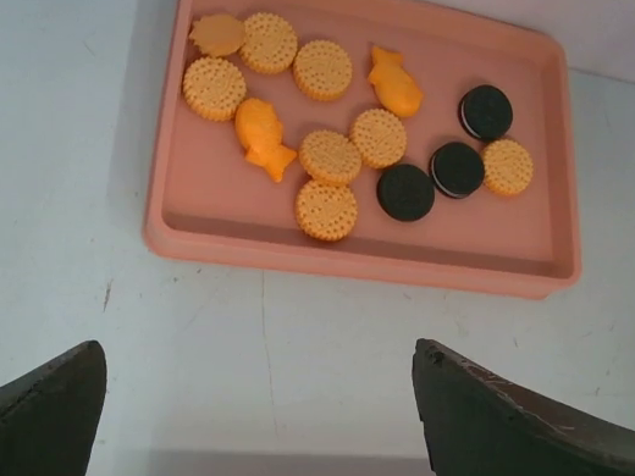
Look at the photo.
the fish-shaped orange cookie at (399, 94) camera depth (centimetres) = 42.1
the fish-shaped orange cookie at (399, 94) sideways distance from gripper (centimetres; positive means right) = +11.2
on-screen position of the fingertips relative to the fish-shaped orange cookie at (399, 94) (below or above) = below
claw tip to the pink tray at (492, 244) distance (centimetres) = 34.5
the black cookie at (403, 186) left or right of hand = right
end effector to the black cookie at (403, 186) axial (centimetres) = 24.1
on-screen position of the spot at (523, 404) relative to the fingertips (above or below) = below
